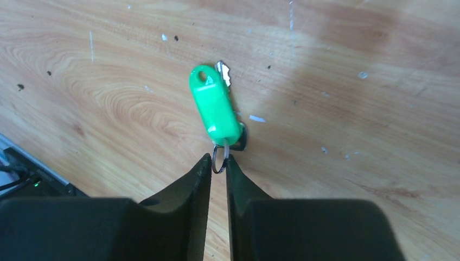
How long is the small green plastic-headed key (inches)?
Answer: 1.9 inches
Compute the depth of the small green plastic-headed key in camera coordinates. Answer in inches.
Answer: 4.9 inches
